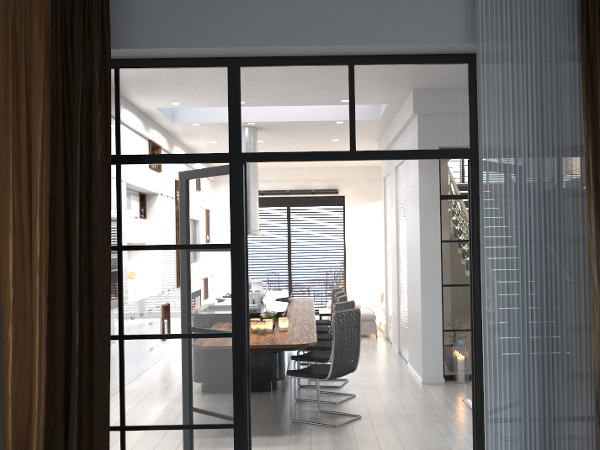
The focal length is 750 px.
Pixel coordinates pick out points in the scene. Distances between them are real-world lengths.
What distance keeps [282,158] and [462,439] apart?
308cm

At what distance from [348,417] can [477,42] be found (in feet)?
13.0

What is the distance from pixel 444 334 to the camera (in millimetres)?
8628

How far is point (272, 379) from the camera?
8041 millimetres

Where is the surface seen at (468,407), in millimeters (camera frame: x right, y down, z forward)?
(1635, 1773, 7175)

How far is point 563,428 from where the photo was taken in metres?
4.01

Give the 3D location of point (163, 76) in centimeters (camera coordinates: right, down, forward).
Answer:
(-79, -86, 434)

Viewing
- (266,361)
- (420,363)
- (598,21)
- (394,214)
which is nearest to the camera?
(598,21)

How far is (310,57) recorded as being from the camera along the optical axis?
4323 mm

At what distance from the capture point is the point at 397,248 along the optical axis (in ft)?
35.4

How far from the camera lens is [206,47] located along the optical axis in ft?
13.5

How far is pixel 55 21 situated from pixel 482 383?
122 inches

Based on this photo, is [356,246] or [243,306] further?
[356,246]

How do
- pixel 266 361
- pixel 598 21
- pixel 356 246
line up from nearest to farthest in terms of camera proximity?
1. pixel 598 21
2. pixel 266 361
3. pixel 356 246

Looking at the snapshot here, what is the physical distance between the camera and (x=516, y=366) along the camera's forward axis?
4.00 metres

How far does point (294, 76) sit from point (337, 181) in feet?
41.2

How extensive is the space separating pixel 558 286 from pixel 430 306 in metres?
4.48

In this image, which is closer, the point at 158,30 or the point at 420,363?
the point at 158,30

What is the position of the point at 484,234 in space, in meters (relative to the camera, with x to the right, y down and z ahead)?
(1.00, 0.05, 4.03)

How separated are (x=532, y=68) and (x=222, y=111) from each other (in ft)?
5.73

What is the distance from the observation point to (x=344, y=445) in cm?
593

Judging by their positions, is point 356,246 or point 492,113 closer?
point 492,113

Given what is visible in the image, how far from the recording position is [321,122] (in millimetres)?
4325
